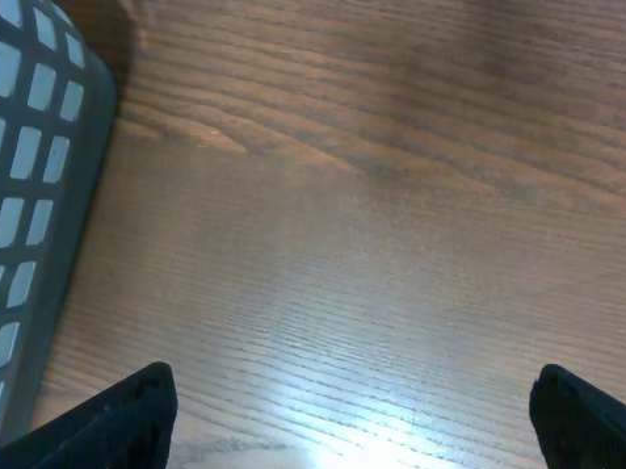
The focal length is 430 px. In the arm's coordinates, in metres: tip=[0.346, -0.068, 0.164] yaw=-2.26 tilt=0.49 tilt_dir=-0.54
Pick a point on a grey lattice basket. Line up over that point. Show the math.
Grey lattice basket: at (20, 83)
Where the gripper would land: (371, 298)
Offset right in the image ≈ -0.164 m
Offset up in the image ≈ 0.107 m
Image right, in the arm's axes = (cos(yaw), sin(yaw)) = (cos(-2.26), sin(-2.26)) = (-0.636, -0.772)
Image up, in the arm's axes = (-sin(yaw), cos(yaw)) = (0.772, -0.636)
Move = offset right * image right + offset up * image up = -0.164 * (-0.636, -0.772) + 0.107 * (0.772, -0.636) = (0.187, 0.059) m
Target = tip + move = (0.346, -0.068) + (0.187, 0.059) = (0.533, -0.009) m
Length of the move = sqrt(0.187^2 + 0.059^2) = 0.196 m
Lined up to begin with (within 0.02 m)? 0.196 >= 0.02, so no
